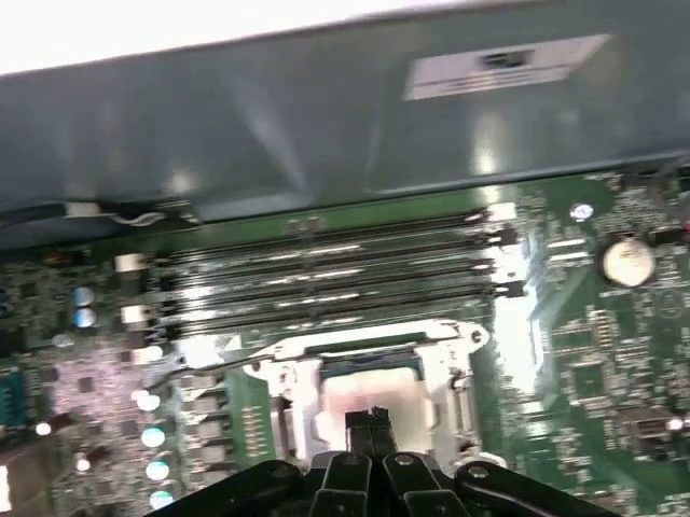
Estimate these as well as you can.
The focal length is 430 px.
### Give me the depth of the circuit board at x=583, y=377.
18.1cm

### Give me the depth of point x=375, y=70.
6.9cm

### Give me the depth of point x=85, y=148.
9.2cm

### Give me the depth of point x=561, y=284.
18.2cm

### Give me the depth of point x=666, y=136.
14.8cm

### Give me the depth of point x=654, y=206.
18.2cm

